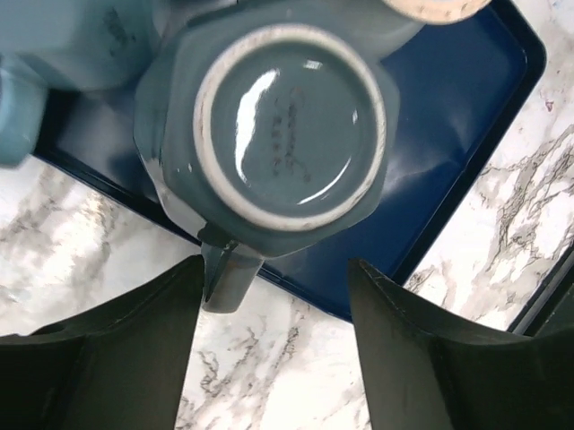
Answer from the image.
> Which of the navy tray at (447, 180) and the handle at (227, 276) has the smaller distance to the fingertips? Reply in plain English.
That's the handle.
